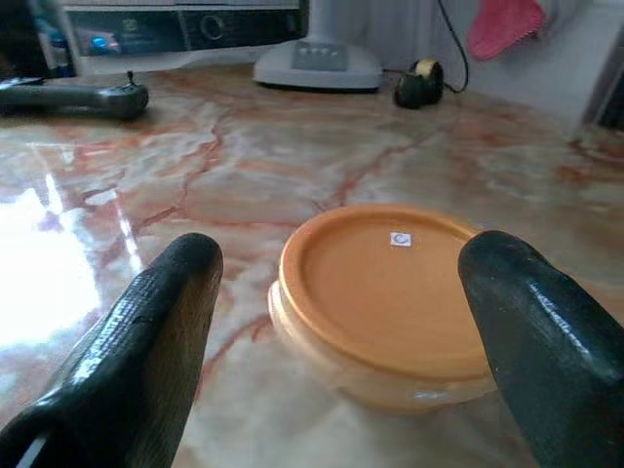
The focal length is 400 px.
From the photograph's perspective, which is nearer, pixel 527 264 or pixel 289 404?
pixel 527 264

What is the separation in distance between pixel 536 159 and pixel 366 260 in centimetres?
34.7

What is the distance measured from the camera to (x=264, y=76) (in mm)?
633

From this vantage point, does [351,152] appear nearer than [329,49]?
Yes

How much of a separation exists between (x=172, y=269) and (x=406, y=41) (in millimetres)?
847

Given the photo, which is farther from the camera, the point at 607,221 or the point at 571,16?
the point at 571,16

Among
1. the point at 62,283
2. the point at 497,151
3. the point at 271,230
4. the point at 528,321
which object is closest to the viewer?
the point at 528,321

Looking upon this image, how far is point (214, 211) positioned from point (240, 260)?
0.230 ft

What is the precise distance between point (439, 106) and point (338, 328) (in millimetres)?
545

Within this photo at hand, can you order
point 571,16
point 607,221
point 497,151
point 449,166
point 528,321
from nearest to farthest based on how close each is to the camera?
point 528,321, point 607,221, point 449,166, point 497,151, point 571,16

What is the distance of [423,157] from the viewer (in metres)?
0.43

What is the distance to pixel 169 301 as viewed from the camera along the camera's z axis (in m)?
0.07

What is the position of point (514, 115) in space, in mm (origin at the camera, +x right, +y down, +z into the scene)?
(293, -172, 583)

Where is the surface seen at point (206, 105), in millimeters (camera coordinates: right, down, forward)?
(-148, -173, 543)

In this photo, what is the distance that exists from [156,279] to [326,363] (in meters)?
0.08

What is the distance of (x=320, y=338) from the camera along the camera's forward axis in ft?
0.47

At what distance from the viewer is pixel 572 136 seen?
51.6 cm

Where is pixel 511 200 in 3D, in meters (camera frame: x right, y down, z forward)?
(0.175, -0.028, 0.353)

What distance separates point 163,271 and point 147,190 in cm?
28.2

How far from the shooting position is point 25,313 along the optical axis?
0.21 meters

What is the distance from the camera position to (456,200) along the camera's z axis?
0.35 meters

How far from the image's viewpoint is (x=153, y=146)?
41.6 cm

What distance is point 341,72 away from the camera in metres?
0.62
